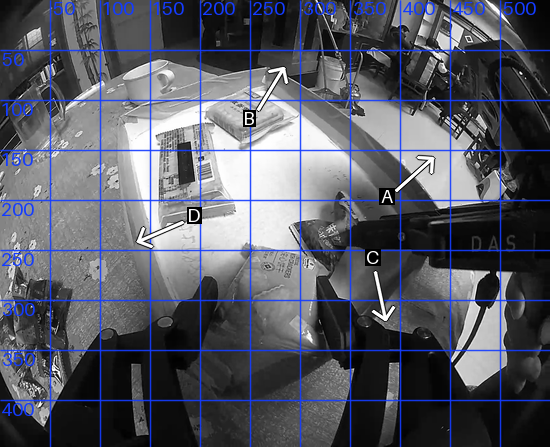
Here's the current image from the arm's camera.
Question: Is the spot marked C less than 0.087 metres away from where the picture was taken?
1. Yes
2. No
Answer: 2

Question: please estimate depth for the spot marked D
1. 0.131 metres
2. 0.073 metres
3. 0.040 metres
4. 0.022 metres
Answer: 1

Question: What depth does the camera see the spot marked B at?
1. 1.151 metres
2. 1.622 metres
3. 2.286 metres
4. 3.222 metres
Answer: 2

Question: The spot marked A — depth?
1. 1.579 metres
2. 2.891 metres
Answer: 1

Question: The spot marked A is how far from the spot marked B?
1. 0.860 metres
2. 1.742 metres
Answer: 2

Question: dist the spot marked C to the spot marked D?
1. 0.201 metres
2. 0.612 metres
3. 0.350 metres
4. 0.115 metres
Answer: 1

